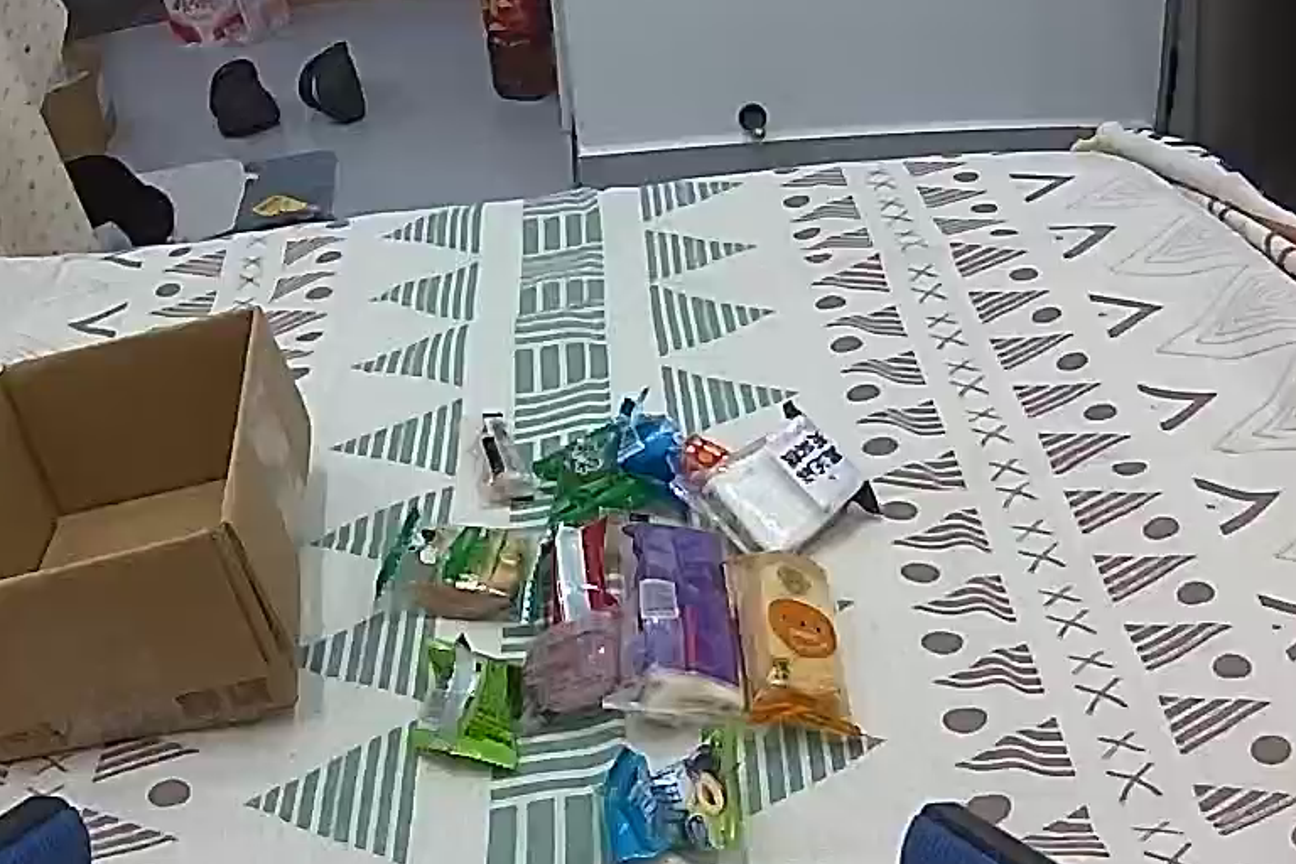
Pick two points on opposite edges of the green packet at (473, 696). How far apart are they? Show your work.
Real size: about 4.2 cm
Endpoints: (464, 758), (480, 655)
Size in the image = sqrt((480 - 464)^2 + (758 - 655)^2) = 104 px
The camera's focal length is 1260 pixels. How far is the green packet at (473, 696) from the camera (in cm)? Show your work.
Distance from the camera = focal length * real size / size in the image = 1260 * 4.2 / 104 = 50.9 cm
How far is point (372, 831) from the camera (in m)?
0.47
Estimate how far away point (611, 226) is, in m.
0.84
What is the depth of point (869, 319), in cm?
70.1
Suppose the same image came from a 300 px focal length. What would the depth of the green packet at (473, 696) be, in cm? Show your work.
Distance from the camera = focal length * real size / size in the image = 300 * 4.2 / 104 = 12.1 cm
